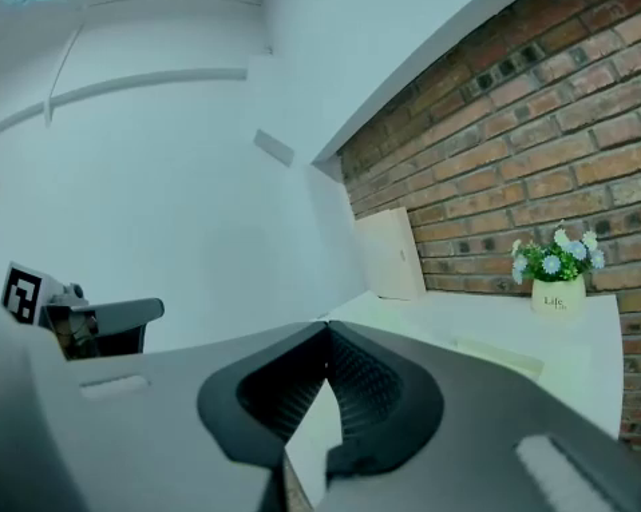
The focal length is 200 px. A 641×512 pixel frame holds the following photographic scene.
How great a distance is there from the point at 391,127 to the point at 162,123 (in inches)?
42.26

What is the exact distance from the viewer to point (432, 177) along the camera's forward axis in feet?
1.773

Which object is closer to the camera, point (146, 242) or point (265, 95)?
point (146, 242)

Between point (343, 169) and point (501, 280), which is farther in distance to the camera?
point (343, 169)

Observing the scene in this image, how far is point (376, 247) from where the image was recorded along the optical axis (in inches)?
28.53

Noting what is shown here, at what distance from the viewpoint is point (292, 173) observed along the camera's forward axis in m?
0.969

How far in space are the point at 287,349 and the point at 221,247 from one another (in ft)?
2.892

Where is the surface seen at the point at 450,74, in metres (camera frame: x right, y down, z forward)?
(0.357, -0.483, 0.355)

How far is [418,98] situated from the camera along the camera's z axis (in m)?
0.470

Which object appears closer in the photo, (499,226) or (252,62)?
(499,226)

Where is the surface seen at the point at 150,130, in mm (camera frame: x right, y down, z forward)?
(-844, -573, 705)

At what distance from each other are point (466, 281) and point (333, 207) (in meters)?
0.633

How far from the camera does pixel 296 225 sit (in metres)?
0.995

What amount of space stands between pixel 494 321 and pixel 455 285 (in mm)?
219

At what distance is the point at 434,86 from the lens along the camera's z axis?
41.0 centimetres

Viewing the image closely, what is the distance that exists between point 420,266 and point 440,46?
26.70 inches

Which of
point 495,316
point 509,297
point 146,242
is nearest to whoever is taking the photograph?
point 495,316

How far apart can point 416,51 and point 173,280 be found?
3.720 feet

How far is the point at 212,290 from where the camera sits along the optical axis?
2.726 ft

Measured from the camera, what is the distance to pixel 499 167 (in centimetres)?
36.2

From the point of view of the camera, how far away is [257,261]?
913 mm

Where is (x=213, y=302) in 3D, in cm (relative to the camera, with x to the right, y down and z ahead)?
(-45.9, 21.1, 83.0)

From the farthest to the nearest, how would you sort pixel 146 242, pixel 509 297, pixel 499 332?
pixel 146 242 > pixel 509 297 > pixel 499 332
